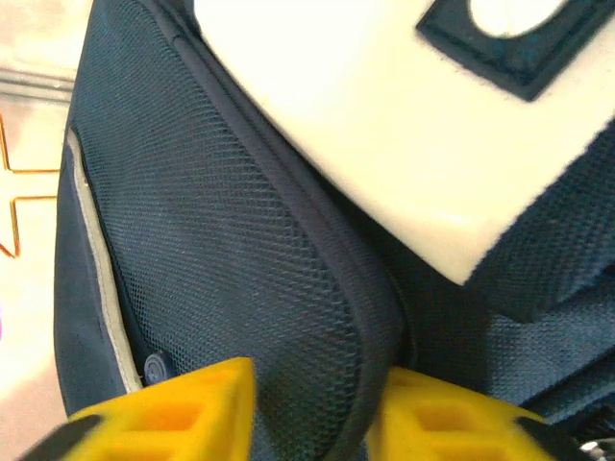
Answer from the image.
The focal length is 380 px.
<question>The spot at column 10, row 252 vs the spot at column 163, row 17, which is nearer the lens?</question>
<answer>The spot at column 163, row 17.</answer>
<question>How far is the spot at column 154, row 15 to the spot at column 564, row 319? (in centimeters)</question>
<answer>14.3 centimeters.</answer>
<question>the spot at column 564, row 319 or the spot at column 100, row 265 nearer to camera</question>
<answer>The spot at column 564, row 319.</answer>
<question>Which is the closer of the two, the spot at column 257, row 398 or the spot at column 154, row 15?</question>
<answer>The spot at column 257, row 398.</answer>
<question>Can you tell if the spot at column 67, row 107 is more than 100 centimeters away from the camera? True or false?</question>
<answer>False.</answer>
